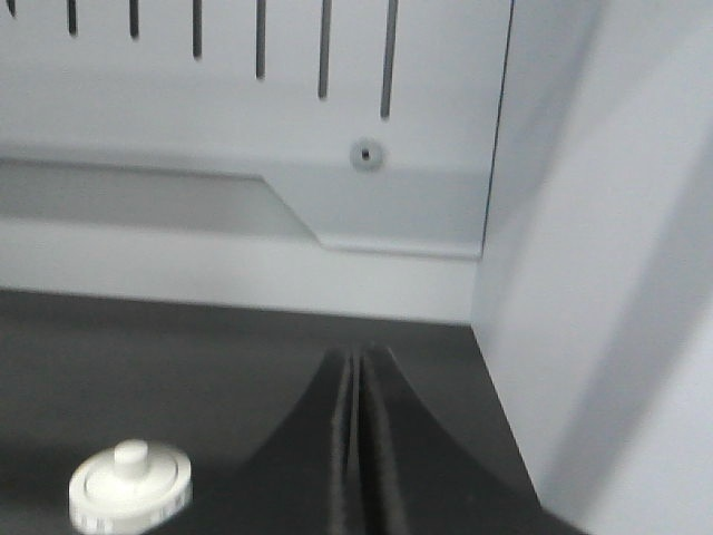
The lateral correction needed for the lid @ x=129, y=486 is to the left.
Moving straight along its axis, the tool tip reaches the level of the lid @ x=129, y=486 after 203 mm.
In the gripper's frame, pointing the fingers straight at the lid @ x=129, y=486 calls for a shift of 156 mm to the left and 223 mm down.
